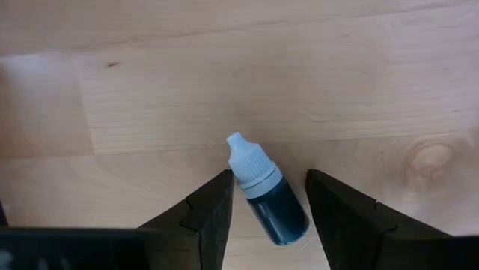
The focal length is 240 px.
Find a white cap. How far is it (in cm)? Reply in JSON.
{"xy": [257, 172], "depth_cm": 9.8}
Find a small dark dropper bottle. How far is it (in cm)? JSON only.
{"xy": [273, 202], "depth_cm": 9.7}
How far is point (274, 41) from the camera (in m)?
0.100
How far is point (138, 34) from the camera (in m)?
0.099
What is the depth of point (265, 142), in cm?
10.9
